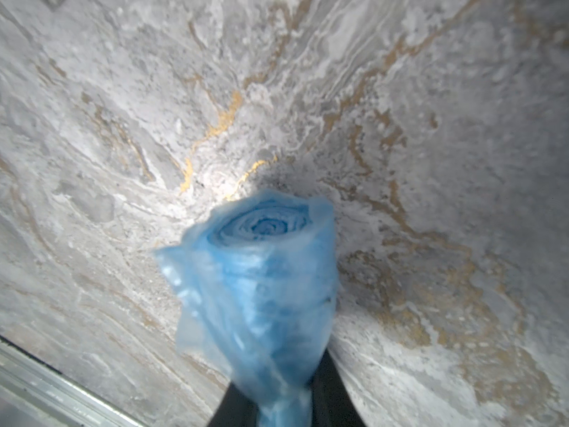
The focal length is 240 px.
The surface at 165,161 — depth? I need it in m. Around 0.098 m.
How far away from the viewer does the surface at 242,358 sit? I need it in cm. Somewhere near 6.7 cm.
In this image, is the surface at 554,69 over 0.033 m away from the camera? yes
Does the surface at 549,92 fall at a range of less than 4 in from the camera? yes
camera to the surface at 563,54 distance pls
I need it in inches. 2.3 in, roughly.
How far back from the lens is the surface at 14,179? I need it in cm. Its depth is about 12.6 cm.
